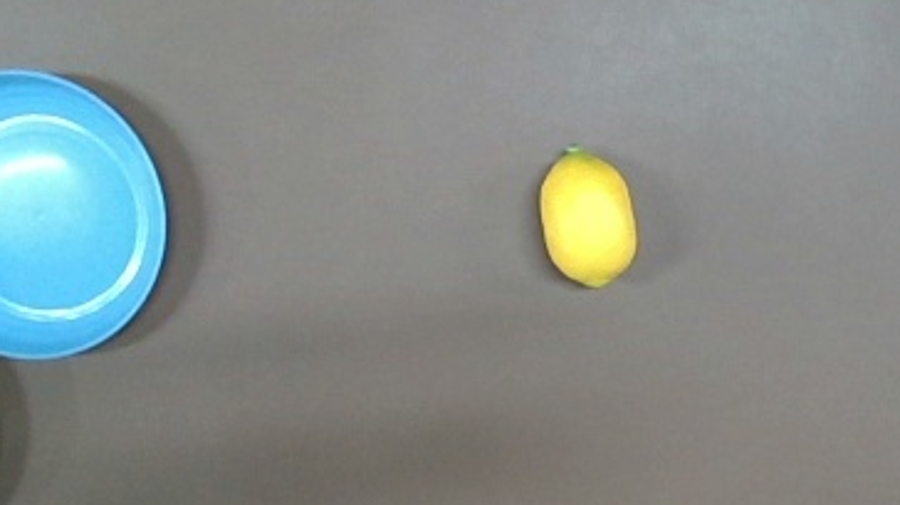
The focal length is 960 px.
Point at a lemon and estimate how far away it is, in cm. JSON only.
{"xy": [587, 219], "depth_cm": 60.0}
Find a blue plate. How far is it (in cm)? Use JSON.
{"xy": [23, 194], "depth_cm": 66.0}
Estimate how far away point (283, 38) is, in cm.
65.1
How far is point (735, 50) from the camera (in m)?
0.640
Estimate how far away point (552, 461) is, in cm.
68.4
